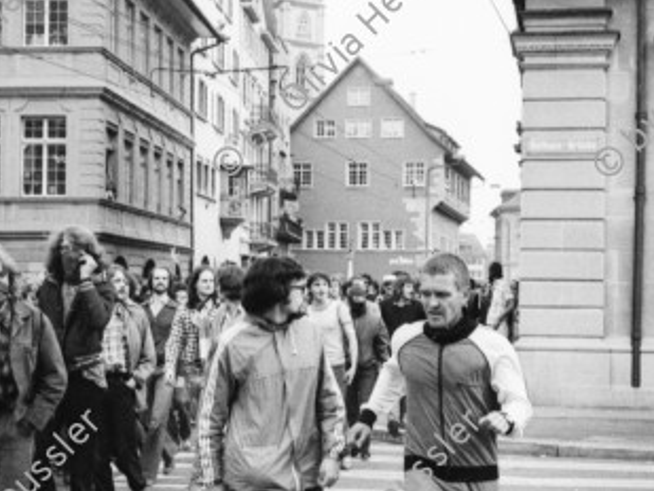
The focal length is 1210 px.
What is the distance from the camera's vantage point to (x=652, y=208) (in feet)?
60.3

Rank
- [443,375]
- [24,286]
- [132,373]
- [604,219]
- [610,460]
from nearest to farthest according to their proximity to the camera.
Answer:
1. [443,375]
2. [24,286]
3. [132,373]
4. [610,460]
5. [604,219]

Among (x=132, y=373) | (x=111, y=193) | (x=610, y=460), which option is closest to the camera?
(x=132, y=373)

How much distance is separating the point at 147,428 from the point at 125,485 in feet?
3.60

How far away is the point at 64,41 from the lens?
123 ft

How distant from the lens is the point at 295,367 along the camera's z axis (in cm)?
614

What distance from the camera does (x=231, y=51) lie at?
63.3 meters

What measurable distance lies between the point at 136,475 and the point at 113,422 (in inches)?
28.1

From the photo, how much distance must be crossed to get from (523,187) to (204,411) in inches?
516

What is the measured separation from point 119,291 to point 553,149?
991 centimetres

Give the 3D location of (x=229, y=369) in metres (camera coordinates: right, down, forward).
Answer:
(-0.49, 0.63, 6.11)

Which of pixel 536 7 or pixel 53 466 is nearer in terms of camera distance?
pixel 53 466

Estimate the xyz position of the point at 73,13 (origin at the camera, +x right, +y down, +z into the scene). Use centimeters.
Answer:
(-781, -711, 3776)

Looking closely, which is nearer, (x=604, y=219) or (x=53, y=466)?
(x=53, y=466)

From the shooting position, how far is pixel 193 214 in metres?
51.3

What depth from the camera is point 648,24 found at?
18.6 m

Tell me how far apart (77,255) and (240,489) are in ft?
9.91

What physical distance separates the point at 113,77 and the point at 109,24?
1.64 meters

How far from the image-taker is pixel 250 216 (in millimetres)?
69158

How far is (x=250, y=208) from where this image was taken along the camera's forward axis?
226ft

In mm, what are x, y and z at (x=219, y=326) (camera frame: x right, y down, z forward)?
(-1034, 782, 11608)

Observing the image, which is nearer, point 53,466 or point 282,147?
point 53,466

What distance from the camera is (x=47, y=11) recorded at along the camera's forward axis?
37939 millimetres
